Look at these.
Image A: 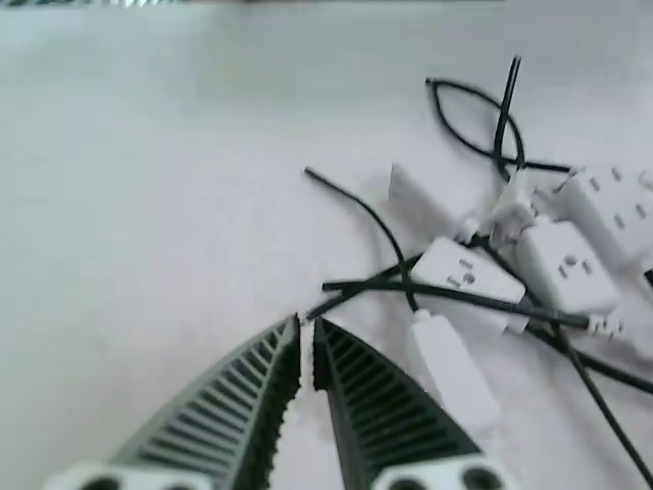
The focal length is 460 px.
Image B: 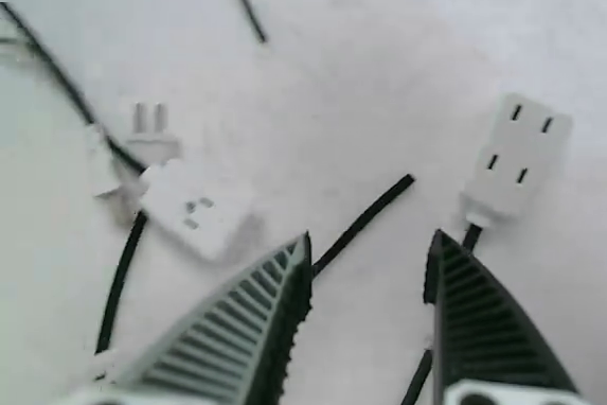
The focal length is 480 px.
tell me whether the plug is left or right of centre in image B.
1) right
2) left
1)

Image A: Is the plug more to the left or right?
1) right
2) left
1)

